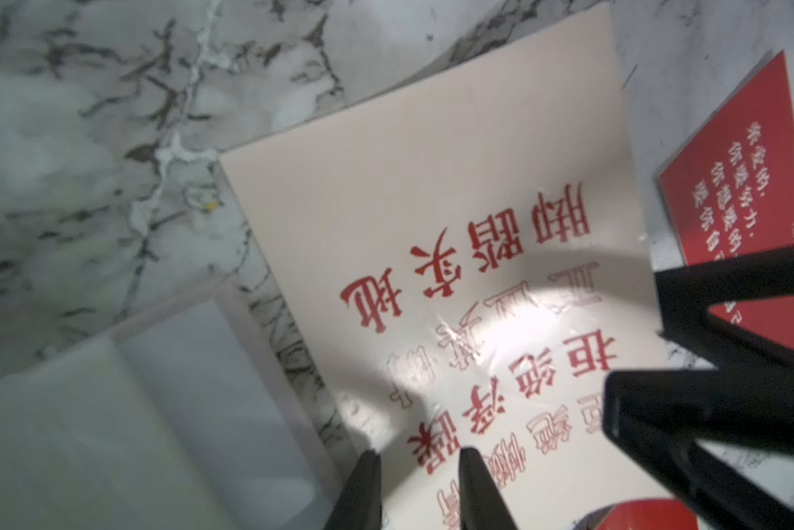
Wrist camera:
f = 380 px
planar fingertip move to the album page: 60 millimeters left, 37 millimeters up
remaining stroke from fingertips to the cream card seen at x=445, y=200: 24 millimeters
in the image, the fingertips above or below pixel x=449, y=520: above
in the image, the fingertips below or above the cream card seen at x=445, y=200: below
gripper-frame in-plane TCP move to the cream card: 8 millimeters right, 57 millimeters up
